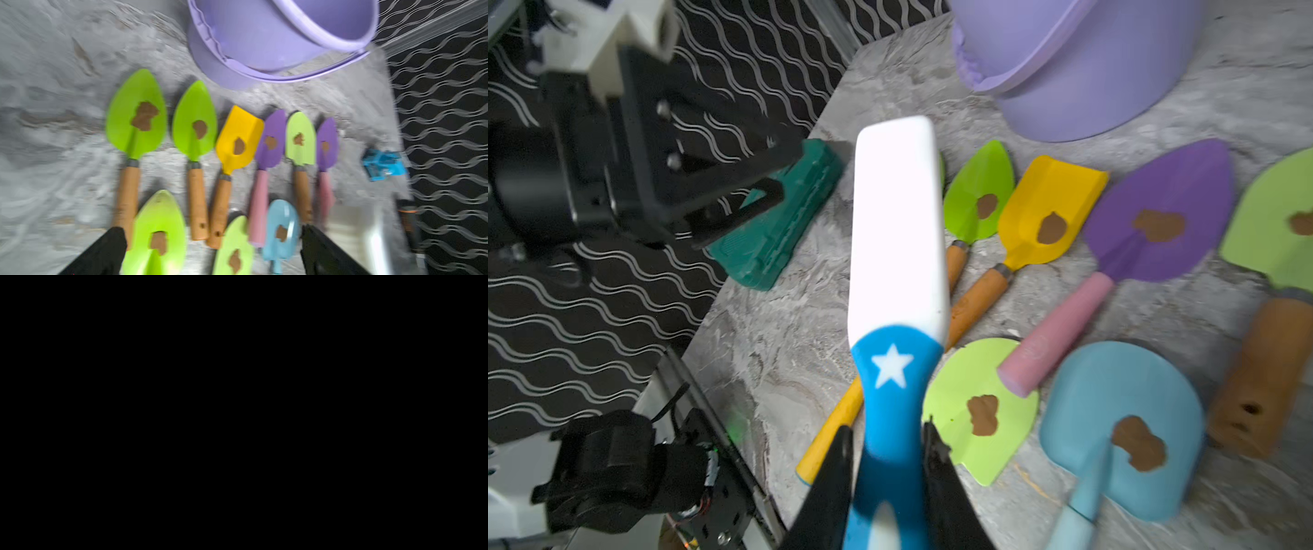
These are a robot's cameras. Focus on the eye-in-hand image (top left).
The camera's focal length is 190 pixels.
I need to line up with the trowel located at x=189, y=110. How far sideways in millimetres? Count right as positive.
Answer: -38
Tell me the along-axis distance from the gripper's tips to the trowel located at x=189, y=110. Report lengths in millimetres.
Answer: 197
